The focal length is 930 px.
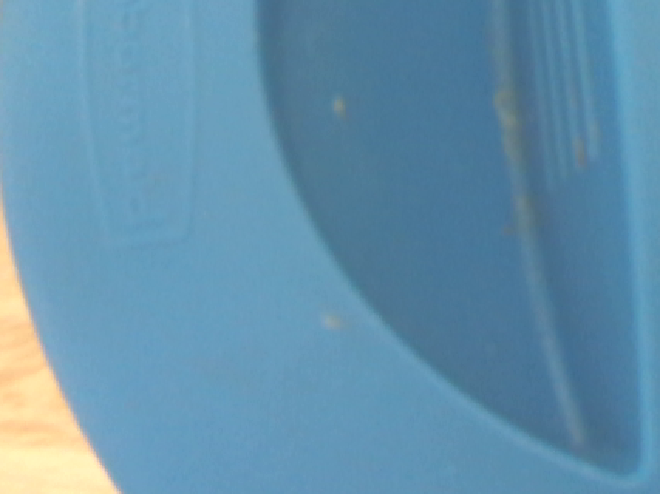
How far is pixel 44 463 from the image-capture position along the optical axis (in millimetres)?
377

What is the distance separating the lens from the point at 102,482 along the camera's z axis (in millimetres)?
378

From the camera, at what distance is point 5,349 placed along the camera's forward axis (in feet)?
1.25

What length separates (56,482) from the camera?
1.235 ft

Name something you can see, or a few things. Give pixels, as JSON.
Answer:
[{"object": "blue lid", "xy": [427, 238]}]

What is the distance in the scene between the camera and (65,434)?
0.38m

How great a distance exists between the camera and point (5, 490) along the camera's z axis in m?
0.38

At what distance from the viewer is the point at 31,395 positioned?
38.0 centimetres
